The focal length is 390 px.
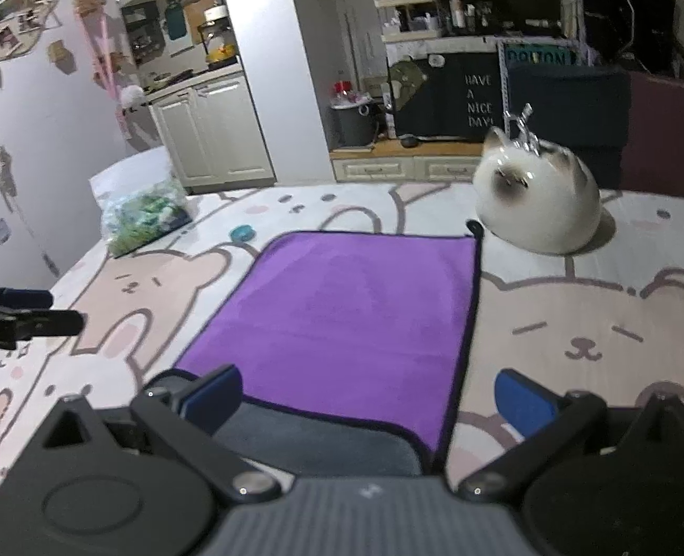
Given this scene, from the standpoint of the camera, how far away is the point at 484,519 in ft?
0.151

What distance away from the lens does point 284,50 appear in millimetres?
1924

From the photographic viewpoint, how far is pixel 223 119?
2388mm

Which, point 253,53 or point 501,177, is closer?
point 501,177

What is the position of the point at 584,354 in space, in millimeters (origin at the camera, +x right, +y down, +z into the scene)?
(216, 68, 297)

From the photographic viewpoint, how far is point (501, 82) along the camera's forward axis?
5.563ft

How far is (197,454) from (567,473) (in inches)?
2.61

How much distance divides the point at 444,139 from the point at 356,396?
2.013 m

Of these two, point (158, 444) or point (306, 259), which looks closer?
point (158, 444)

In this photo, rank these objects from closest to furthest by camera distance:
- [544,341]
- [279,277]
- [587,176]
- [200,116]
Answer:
1. [544,341]
2. [587,176]
3. [279,277]
4. [200,116]

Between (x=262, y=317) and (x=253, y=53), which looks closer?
(x=262, y=317)

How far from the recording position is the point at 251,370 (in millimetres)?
370

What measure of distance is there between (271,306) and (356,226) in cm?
18.0

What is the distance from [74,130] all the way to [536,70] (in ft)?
4.429

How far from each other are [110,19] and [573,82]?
1.431 m

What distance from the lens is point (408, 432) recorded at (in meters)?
0.269

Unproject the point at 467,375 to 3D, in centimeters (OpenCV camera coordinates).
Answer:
(10.7, 8.4, 31.7)

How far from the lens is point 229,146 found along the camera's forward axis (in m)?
2.522

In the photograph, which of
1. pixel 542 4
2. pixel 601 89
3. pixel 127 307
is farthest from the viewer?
pixel 542 4

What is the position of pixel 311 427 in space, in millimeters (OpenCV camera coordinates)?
(-26, 120, 298)

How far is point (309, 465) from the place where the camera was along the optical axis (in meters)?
0.274

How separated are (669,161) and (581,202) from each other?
5.288ft

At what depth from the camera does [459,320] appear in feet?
1.189
